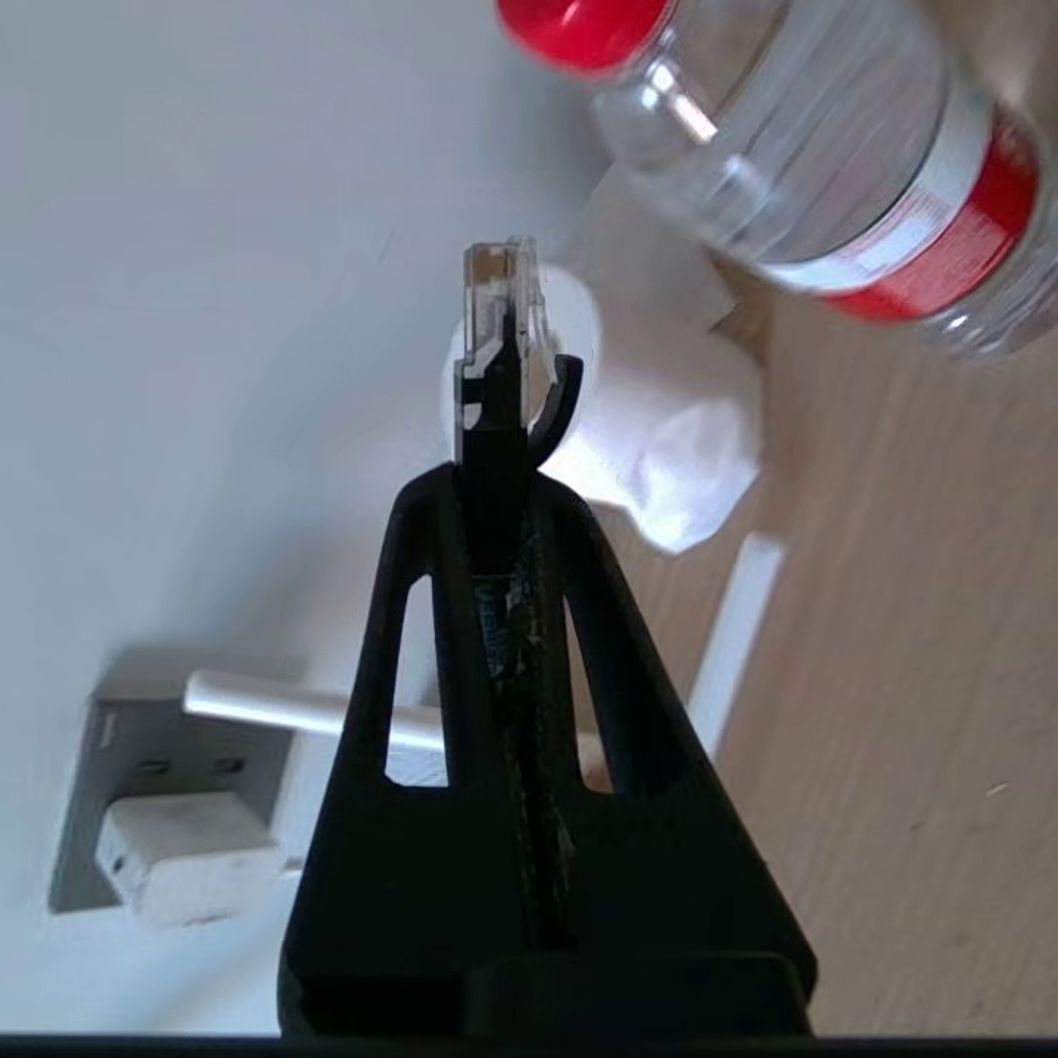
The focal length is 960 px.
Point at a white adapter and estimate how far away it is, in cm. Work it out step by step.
Position in the image: (187, 861)
Endpoints: (96, 866), (282, 853)
Size in the image = sqrt((282 - 96)^2 + (866 - 853)^2) = 186 px
Actual size: about 7.5 cm
Distance = focal length * actual size / size in the image = 960 * 7.5 / 186 = 38.7 cm
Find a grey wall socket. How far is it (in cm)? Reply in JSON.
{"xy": [127, 736], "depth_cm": 38.4}
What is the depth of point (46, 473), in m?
0.344
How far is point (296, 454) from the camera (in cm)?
40.0
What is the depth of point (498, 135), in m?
0.411
